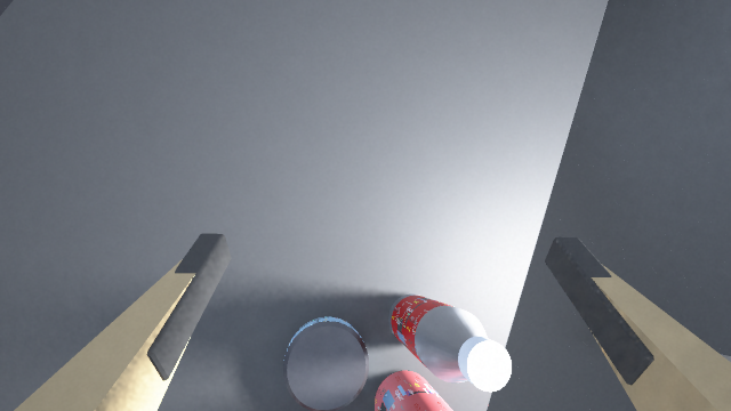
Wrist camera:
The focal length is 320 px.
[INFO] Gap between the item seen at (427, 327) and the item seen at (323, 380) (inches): 1.3
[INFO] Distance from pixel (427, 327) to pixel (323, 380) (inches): 5.2
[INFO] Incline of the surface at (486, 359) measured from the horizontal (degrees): 0
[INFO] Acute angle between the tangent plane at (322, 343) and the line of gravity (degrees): 90
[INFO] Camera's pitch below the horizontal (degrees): 77
